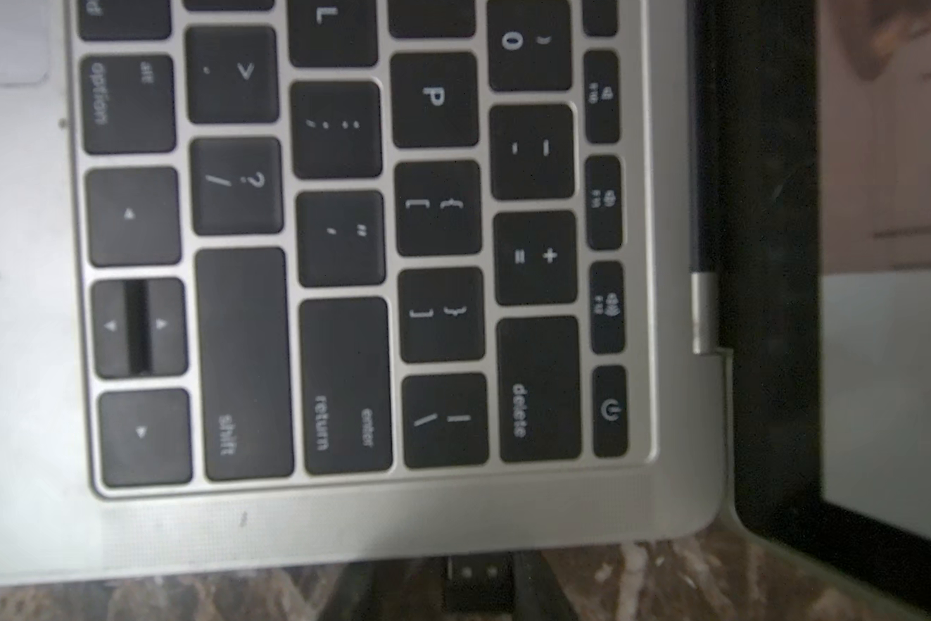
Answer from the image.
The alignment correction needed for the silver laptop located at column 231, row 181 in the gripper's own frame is 40mm to the left and 69mm up.
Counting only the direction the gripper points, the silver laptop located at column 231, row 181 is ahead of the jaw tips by 25mm.
